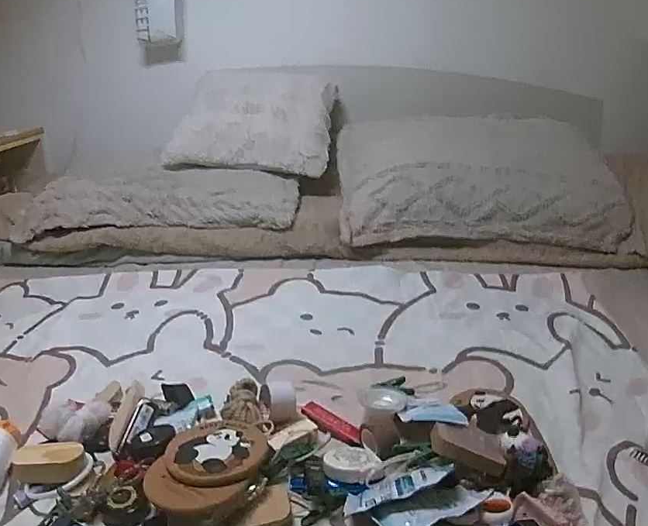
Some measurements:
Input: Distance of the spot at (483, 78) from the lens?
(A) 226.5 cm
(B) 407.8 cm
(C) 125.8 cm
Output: (C)
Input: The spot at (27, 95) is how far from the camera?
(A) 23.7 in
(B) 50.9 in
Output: (B)
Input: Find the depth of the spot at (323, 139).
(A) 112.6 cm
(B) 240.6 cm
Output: (A)
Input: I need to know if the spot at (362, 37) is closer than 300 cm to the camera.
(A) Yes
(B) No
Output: (A)
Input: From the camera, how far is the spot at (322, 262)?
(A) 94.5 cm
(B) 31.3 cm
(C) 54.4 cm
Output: (A)
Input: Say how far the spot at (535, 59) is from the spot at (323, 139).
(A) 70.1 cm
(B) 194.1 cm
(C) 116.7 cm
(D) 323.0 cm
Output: (A)
